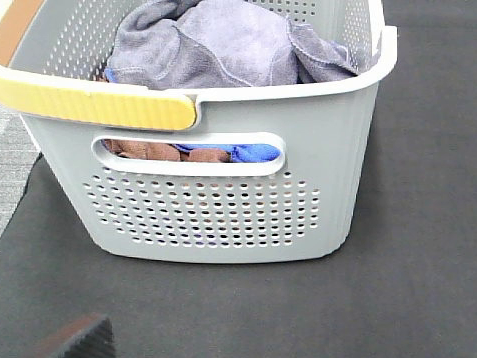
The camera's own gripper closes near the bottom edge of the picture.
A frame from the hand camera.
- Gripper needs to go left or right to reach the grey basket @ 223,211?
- left
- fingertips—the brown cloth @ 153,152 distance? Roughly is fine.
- 0.35m
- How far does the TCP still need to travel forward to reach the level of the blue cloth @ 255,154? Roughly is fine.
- 0.32m
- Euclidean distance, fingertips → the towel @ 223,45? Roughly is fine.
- 0.44m
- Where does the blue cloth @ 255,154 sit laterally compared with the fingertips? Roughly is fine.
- left: 0.04m
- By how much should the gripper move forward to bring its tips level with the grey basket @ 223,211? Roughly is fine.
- 0.24m
